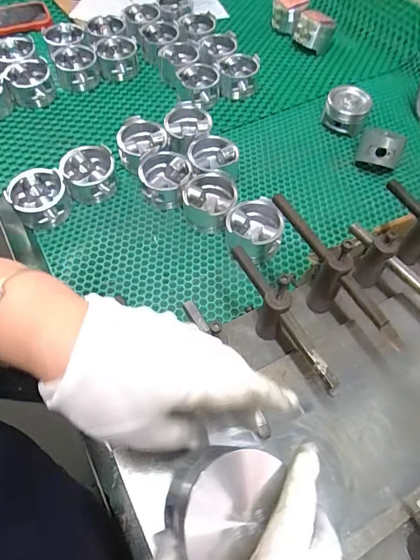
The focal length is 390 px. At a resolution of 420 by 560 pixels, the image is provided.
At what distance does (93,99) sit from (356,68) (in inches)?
21.91

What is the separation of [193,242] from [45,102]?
415 millimetres

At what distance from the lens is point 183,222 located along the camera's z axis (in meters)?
0.60

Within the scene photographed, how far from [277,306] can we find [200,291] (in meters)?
0.22

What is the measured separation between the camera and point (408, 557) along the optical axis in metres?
0.28

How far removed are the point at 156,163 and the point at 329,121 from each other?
331 mm

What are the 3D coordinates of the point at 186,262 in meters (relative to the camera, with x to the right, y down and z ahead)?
(-0.034, -0.026, 0.560)

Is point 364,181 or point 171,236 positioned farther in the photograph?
point 364,181

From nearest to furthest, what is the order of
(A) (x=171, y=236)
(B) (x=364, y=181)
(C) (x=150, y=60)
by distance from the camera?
(A) (x=171, y=236), (B) (x=364, y=181), (C) (x=150, y=60)

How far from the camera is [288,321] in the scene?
328 millimetres

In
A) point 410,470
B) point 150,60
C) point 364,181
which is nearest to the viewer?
point 410,470

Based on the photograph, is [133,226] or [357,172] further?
[357,172]

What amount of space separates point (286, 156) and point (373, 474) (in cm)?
53.8

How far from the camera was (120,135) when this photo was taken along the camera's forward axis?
64.6cm

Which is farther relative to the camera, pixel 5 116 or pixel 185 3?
pixel 185 3

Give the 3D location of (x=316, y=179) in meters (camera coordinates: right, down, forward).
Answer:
(0.181, -0.172, 0.669)

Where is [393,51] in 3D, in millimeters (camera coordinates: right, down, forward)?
(400, -496, 850)

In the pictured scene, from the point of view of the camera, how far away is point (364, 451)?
31.2 cm

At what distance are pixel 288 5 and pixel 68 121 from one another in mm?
576

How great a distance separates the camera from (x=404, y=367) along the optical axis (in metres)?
0.35

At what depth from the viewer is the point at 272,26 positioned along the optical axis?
917 millimetres

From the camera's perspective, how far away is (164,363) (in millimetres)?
231

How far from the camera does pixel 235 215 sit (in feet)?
1.81
